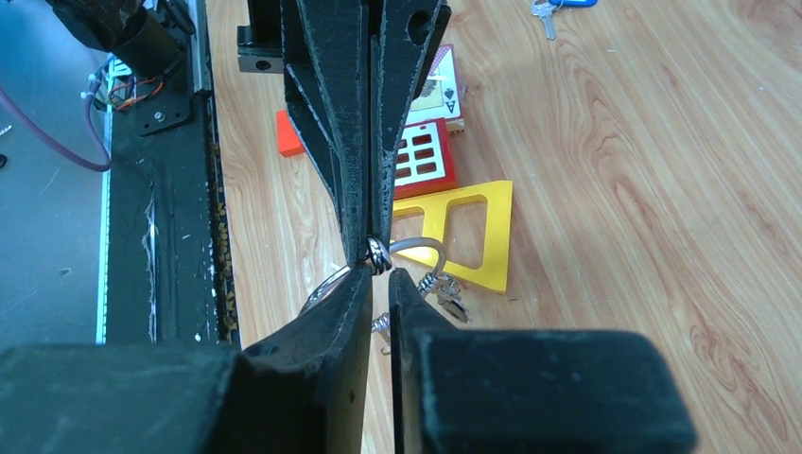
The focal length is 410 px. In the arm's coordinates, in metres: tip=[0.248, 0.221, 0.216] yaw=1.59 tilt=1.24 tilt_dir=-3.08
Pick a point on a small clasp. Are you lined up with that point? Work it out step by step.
Small clasp: pixel (444, 290)
Where the gripper would land, going straight down: (429, 331)
Error right in the image ≈ 0.015 m
Error up in the image ≈ 0.029 m
Image right, in the arm's axes = (cos(yaw), sin(yaw)) = (cos(1.59), sin(1.59)) = (-0.019, 1.000)
Image up, in the arm's axes = (-sin(yaw), cos(yaw)) = (-1.000, -0.019)
Move = error right × image right + error up × image up = 0.015 × (-0.019, 1.000) + 0.029 × (-1.000, -0.019) = (-0.029, 0.014) m
New position = tip + move = (0.248, 0.221) + (-0.029, 0.014) = (0.219, 0.235) m
Length of the move = √((-0.029)² + 0.014²) = 0.032 m
Lined up (within 0.02 m)? 0.032 ≥ 0.02, so no
